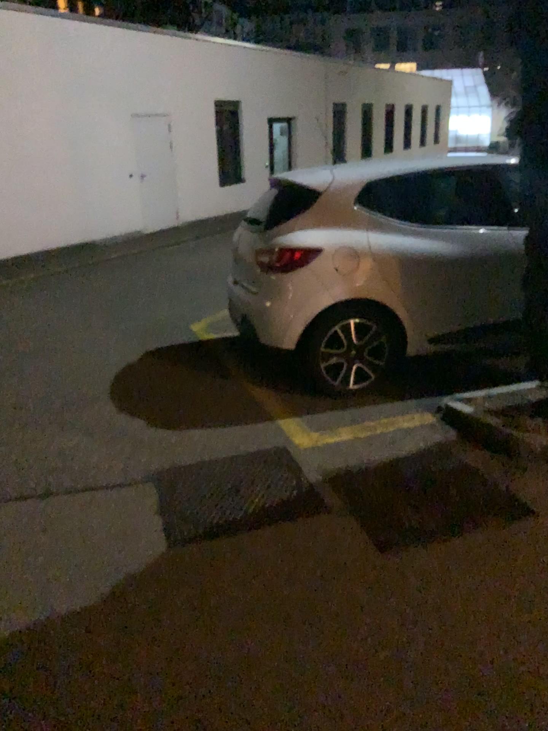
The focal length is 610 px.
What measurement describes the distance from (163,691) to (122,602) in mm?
430

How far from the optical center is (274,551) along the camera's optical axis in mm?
2400

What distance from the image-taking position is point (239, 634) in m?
1.99

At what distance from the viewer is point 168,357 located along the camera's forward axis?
4.87 meters

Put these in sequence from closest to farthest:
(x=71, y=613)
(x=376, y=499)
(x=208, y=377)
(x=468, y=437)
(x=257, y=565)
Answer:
(x=71, y=613) < (x=257, y=565) < (x=376, y=499) < (x=468, y=437) < (x=208, y=377)

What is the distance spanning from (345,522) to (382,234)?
5.94 feet

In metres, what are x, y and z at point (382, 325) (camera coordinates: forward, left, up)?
(3.82, -0.68, 0.20)

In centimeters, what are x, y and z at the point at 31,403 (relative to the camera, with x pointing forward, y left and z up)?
(405, 159, -30)

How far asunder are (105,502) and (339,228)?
78.9 inches

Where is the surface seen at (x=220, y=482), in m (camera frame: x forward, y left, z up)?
(2.96, 0.26, -0.60)

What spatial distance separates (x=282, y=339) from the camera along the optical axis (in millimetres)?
3662

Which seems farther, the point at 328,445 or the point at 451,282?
the point at 451,282

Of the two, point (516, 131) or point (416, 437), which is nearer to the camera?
point (516, 131)

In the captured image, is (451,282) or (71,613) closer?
(71,613)

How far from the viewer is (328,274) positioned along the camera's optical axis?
3.57 m

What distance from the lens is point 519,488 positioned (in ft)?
8.84

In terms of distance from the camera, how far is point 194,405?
12.7 feet

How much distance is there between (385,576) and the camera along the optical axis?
2.22 metres

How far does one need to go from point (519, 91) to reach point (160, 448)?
2.50 meters

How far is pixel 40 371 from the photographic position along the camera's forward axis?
4.62 m

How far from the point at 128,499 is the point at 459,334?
2.25 m

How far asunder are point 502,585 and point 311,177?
2642 millimetres

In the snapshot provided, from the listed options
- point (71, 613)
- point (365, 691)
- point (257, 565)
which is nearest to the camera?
point (365, 691)
